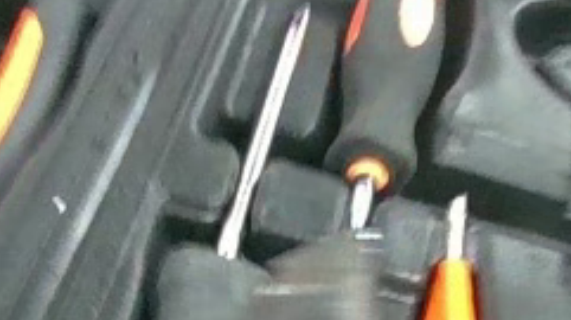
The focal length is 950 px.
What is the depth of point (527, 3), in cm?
26.7
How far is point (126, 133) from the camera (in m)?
0.175
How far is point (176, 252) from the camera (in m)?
0.163
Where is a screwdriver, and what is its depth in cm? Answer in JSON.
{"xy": [394, 43], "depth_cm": 22.9}
